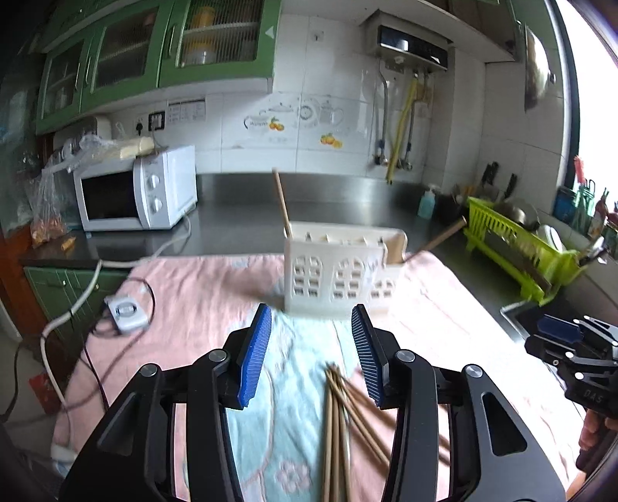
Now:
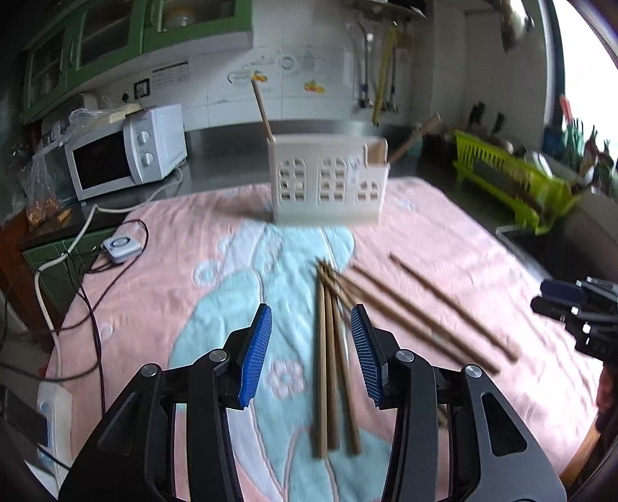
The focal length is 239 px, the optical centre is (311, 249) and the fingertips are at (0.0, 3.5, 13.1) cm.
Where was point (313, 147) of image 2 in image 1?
[331, 247]
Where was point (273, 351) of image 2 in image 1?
[283, 453]
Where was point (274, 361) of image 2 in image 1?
[283, 462]
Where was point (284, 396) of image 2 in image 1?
[292, 491]
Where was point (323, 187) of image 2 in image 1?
[338, 286]
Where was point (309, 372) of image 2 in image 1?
[315, 473]
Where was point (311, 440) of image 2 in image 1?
out of view
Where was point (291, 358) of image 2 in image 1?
[299, 461]
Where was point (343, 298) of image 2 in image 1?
[349, 407]
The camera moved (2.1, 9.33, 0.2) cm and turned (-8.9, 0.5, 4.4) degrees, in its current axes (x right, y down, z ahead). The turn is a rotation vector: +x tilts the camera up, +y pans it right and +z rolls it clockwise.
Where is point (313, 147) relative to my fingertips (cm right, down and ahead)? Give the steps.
In image 1: (331, 247)
Lens distortion: too large to triangulate
Depth by eye: about 32.5 cm
Right of the camera: about 0.3 cm
Down from the camera: about -14.9 cm
From the fingertips = (right, down, depth) - fingertips = (0.3, -14.9, 32.5) - (0.0, 3.5, 13.1) = (0.3, -18.4, 19.4) cm
Is that point where the fingertips would close? no
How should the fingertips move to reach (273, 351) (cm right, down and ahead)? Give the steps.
In image 1: (283, 453)
Lens distortion: too large to triangulate
Depth by eye: about 21.8 cm
Right of the camera: about -3.7 cm
Down from the camera: about 10.0 cm
From the fingertips = (right, down, depth) - fingertips = (-3.7, 10.0, 21.8) - (0.0, 3.5, 13.1) = (-3.7, 6.5, 8.7) cm
Is that point where the fingertips would close? no
